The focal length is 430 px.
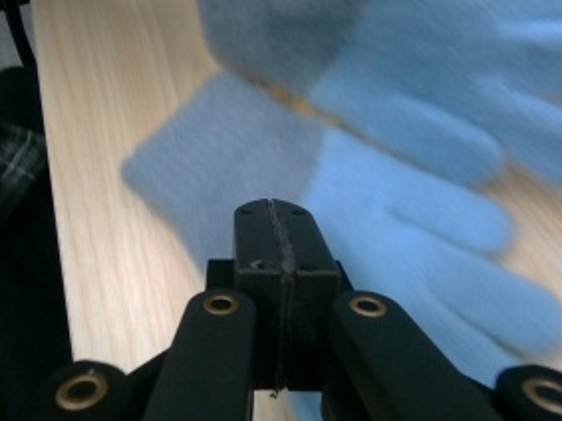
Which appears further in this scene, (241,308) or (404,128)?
(404,128)

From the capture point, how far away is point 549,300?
0.123m

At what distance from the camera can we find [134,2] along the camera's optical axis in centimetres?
20.0

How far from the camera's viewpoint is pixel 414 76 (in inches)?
5.81

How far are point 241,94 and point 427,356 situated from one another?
0.128 metres

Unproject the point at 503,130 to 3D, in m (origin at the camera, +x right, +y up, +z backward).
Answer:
(0.064, 0.023, -0.133)

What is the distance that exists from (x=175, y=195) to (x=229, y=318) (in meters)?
0.090

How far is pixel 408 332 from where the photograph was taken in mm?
66

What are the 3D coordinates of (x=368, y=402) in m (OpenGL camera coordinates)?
(0.011, -0.025, -0.058)

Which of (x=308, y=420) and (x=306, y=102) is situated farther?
(x=306, y=102)

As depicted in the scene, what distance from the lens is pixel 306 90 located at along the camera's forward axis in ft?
0.537

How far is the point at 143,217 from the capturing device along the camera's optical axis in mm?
146

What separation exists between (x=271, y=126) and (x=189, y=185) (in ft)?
0.123

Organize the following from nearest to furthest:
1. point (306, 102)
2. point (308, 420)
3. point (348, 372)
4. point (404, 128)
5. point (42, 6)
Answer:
point (348, 372)
point (308, 420)
point (404, 128)
point (306, 102)
point (42, 6)

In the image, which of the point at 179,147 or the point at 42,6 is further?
the point at 42,6

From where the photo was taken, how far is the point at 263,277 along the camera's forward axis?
0.075 metres

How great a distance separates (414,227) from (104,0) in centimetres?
18.4

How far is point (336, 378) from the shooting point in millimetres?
72

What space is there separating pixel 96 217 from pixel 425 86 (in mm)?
121

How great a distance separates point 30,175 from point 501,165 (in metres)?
0.212

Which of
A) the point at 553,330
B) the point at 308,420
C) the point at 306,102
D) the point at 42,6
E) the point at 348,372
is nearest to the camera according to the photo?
the point at 348,372

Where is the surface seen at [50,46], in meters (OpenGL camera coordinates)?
(-0.111, 0.079, -0.193)

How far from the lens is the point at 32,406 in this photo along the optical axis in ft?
0.168
